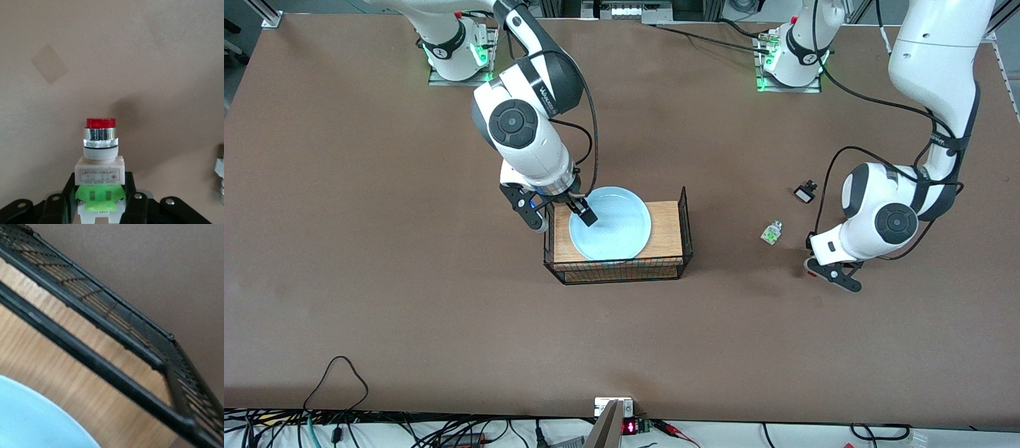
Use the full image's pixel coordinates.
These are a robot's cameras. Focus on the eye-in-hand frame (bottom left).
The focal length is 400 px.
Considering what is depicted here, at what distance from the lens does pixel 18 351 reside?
18.8cm

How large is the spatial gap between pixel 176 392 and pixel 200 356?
0.766ft

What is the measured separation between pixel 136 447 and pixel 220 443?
96 millimetres

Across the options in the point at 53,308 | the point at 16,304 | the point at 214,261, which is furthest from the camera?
the point at 214,261

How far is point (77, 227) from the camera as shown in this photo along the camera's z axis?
339 mm

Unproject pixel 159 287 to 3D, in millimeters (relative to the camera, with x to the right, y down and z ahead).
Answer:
(39, -39, 341)

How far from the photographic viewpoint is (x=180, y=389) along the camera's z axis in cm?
12.8

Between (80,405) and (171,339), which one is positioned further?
(171,339)

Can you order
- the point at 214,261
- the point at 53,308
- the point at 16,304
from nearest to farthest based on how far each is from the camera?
the point at 16,304 < the point at 53,308 < the point at 214,261

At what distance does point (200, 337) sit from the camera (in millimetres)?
344

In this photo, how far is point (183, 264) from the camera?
0.337m

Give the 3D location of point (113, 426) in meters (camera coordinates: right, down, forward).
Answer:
(0.001, 0.044, 0.190)

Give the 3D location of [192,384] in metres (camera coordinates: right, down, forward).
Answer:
(0.036, 0.022, 0.177)

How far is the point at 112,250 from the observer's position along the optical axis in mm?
339

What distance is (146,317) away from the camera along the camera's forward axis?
1.117 feet

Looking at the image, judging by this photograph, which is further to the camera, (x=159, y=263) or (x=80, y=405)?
(x=159, y=263)

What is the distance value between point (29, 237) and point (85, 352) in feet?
0.752

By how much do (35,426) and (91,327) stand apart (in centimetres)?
5.3

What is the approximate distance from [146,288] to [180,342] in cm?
5.4

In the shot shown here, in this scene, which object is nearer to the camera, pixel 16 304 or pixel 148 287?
pixel 16 304

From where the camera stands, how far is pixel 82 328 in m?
0.185

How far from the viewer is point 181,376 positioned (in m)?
0.169

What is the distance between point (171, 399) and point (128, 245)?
0.801ft
